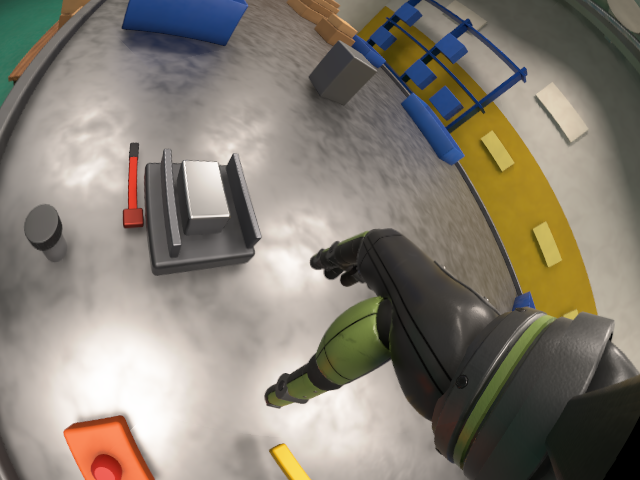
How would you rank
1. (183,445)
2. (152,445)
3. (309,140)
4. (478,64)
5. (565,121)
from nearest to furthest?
(152,445), (183,445), (309,140), (565,121), (478,64)

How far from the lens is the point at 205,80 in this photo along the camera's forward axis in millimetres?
545

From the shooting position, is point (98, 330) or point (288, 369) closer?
point (98, 330)

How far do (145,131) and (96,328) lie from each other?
365mm

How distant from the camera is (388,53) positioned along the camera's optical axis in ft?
15.396

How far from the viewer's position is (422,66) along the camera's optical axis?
11.454 ft

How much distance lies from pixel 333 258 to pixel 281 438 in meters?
0.313

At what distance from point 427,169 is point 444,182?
216 mm

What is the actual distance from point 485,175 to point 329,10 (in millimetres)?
3602

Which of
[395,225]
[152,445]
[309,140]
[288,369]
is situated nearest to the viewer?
[152,445]

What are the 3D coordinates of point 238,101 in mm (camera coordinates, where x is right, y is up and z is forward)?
(-218, 370, 584)

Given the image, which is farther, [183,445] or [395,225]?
[395,225]

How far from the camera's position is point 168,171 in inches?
11.74

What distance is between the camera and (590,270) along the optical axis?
2.360 metres

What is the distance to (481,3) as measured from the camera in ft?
9.122

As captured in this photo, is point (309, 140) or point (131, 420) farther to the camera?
point (309, 140)

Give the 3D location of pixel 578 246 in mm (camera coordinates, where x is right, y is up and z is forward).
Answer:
(4131, -104, 2532)

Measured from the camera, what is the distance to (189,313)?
1.023 feet

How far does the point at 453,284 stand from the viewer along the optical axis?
8.4 cm

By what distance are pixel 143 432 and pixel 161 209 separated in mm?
305

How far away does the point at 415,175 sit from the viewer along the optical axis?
1.112 meters

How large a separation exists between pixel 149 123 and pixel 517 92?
513.4 cm

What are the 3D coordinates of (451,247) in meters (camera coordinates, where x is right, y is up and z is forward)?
(0.571, -0.033, 1.000)
